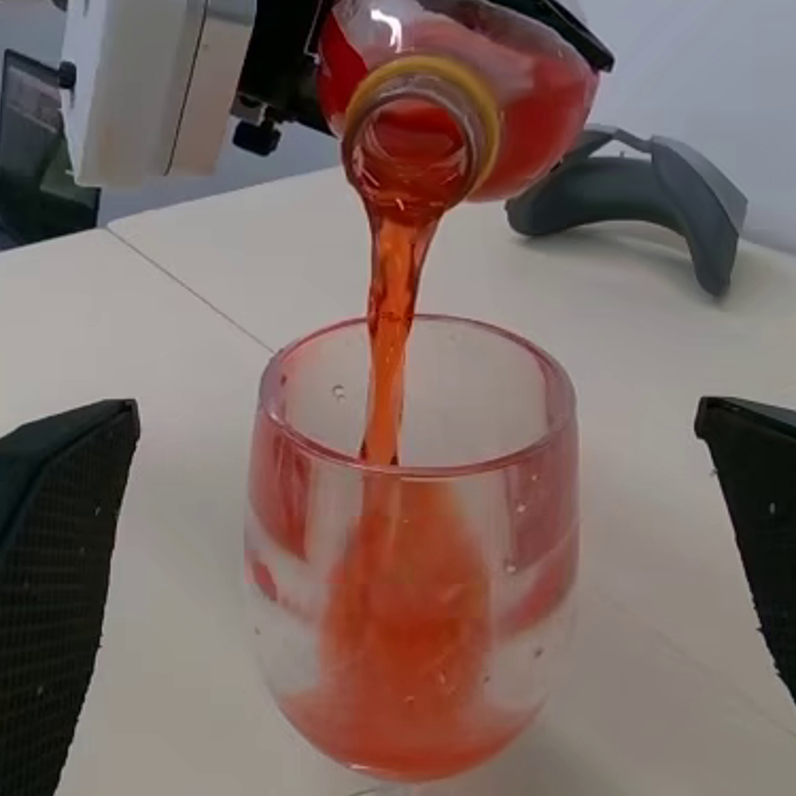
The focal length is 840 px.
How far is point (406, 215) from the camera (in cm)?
16.9
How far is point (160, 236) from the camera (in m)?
0.660
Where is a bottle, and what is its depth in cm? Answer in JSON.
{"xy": [453, 96], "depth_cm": 16.7}
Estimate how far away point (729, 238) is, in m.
0.519
